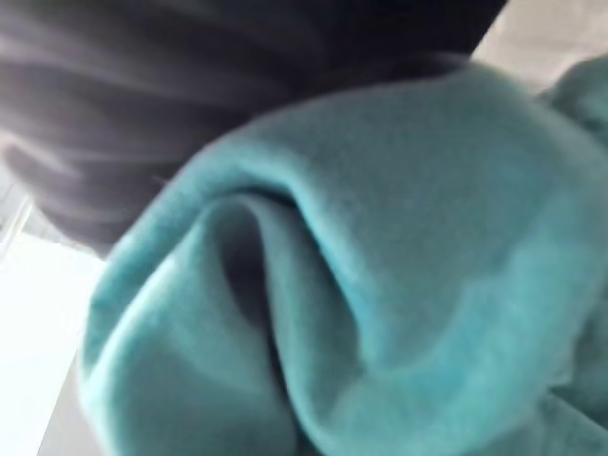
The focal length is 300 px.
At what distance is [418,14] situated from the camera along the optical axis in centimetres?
7.8

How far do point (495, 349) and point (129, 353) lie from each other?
0.071m

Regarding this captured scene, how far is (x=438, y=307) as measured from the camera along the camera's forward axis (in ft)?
0.186

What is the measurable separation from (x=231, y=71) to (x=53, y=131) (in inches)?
1.75

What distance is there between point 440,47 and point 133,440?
12.7 cm

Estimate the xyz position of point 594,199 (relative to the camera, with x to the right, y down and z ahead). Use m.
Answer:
(0.057, -0.008, 0.056)

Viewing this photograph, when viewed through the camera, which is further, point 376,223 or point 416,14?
point 416,14

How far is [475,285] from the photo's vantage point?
0.058m

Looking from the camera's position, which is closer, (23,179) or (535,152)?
(535,152)

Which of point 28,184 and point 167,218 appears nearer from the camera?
point 167,218

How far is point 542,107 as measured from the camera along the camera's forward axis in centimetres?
6.1

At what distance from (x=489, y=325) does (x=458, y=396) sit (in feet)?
0.048

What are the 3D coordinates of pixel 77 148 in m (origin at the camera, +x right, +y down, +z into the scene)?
(-0.052, -0.023, 0.074)

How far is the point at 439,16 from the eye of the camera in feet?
0.273

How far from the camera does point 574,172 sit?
5.7 cm

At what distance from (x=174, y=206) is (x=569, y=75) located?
0.321 ft

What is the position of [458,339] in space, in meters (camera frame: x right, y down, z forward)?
(0.032, 0.018, 0.057)

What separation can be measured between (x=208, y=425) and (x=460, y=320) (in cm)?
5.6

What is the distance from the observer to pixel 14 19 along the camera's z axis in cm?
5.5

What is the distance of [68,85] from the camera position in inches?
2.41

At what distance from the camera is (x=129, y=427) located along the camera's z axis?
2.40 inches
